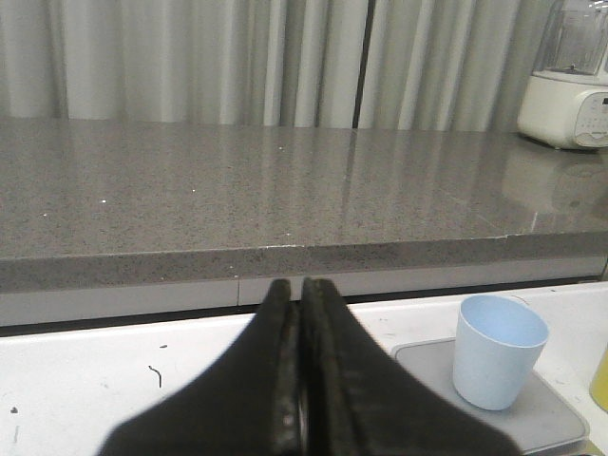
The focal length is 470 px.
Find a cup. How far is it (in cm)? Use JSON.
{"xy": [499, 347], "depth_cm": 38.6}
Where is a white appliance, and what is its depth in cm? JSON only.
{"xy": [570, 85], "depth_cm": 111.2}
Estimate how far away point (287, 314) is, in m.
0.092
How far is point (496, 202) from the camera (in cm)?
77.5
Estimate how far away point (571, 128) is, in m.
1.110
